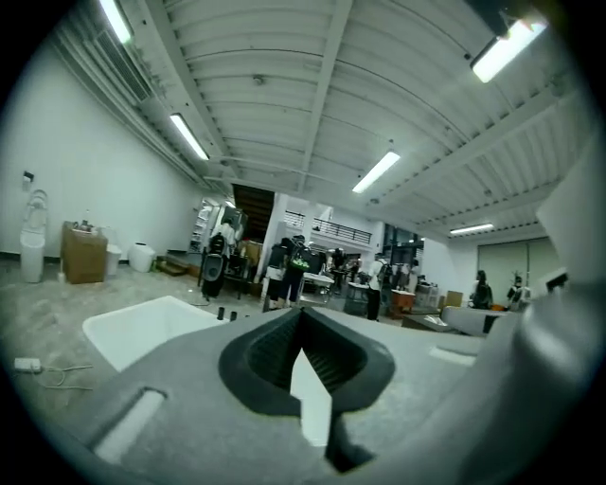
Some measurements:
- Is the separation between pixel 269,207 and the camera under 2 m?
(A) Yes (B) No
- B
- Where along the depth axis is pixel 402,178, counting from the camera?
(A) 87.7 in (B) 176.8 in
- A
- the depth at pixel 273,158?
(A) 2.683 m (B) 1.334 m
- A
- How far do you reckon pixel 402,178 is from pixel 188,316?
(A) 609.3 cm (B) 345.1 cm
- B
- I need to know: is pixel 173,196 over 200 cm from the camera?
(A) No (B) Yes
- B
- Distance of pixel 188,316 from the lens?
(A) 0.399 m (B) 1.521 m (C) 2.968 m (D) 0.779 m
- D
